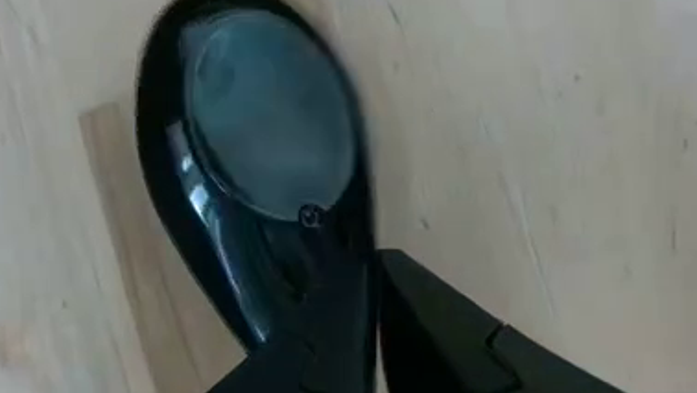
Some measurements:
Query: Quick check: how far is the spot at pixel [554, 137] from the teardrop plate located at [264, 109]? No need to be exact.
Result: About 6 cm apart.
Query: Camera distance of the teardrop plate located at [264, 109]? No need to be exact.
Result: It's 12 cm away.
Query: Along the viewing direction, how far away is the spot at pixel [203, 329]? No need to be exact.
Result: Approximately 13 cm.
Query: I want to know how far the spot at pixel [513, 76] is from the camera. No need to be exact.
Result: Roughly 12 cm from the viewpoint.
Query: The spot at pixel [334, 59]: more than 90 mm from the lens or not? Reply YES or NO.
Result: YES.
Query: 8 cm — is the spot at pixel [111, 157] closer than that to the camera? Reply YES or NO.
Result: NO.
